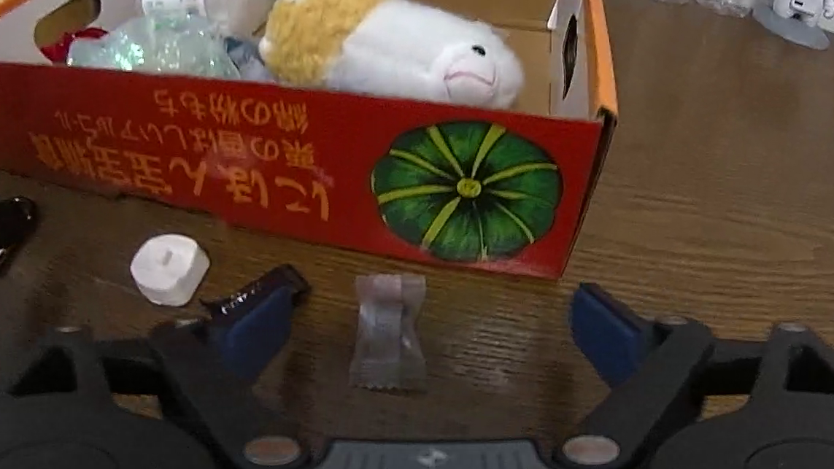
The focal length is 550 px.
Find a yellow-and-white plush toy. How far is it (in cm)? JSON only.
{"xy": [337, 26], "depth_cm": 22.1}
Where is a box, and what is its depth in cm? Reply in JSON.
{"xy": [422, 181], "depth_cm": 16.8}
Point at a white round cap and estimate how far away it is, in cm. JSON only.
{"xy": [171, 263], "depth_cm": 17.7}
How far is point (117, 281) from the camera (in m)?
0.179
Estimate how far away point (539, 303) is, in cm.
18.3
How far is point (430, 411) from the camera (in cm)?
14.9
